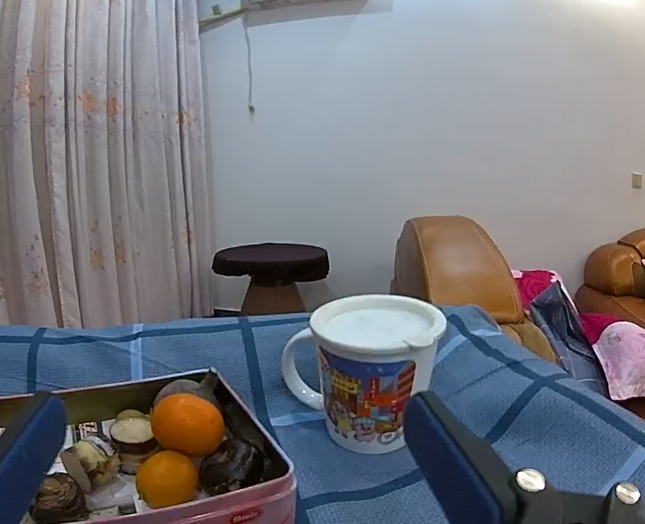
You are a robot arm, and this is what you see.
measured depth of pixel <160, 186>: 6.7 feet
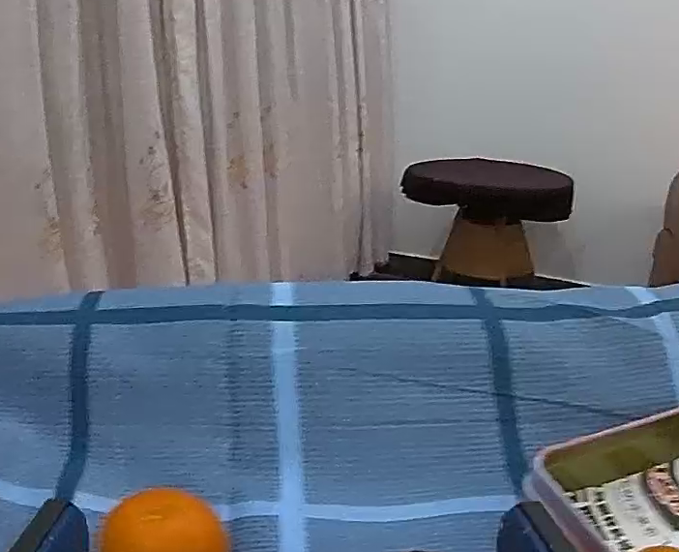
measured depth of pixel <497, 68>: 7.7 feet
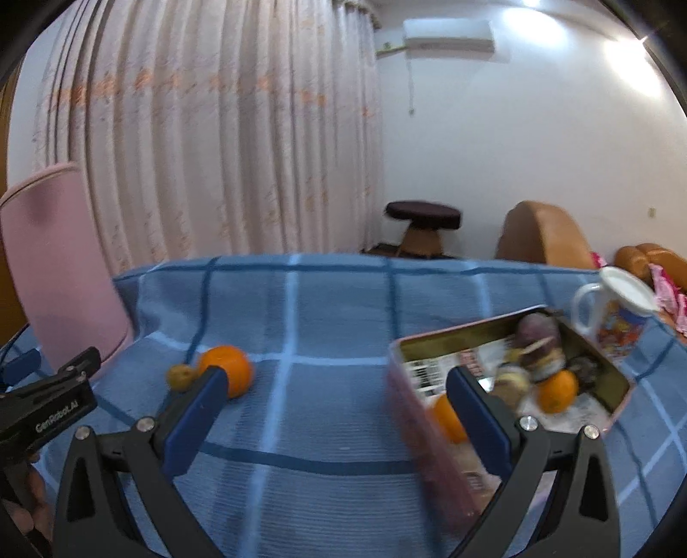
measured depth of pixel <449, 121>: 5.9 feet
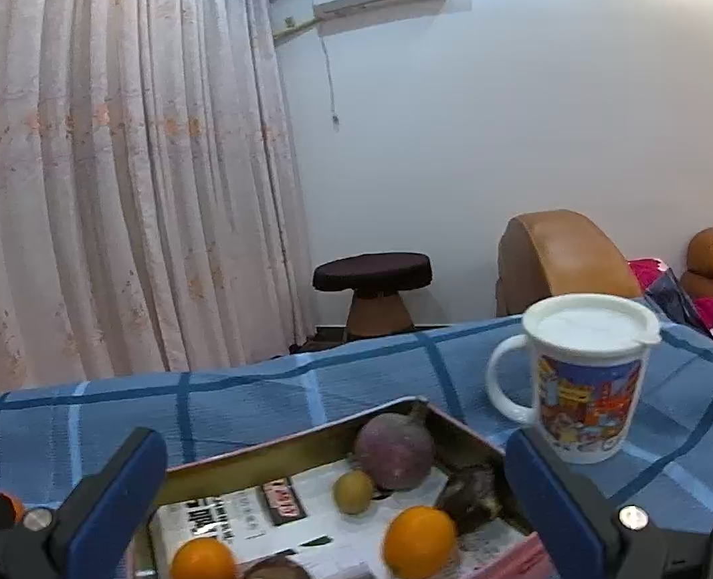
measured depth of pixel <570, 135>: 6.7 feet
